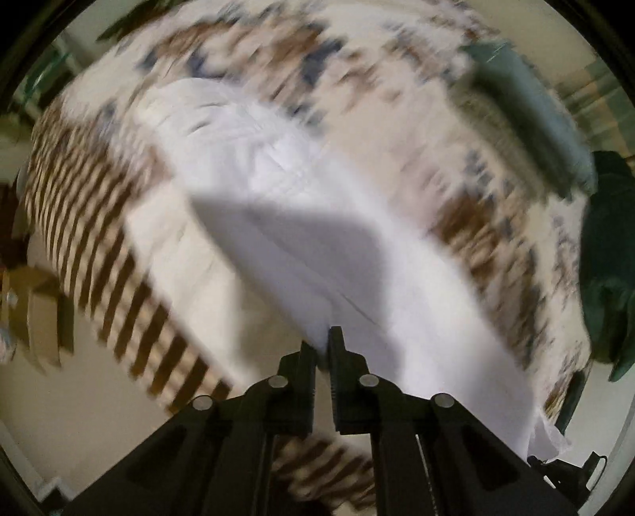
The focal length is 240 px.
1. How much further from the camera does the point at (457,145) appear to be than the point at (181,247) in cm?
Looks like 10.8 centimeters.
2. From where this photo was taken, how far away is the bed seen at (397,79) in cm?
28.9 centimeters or so.
3. Okay, the point at (485,199) versus the point at (126,206): which one's closer to the camera?
The nearer one is the point at (126,206).
4. Out of the point at (119,211) and the point at (375,93), which one is the farther away?
My answer is the point at (375,93).
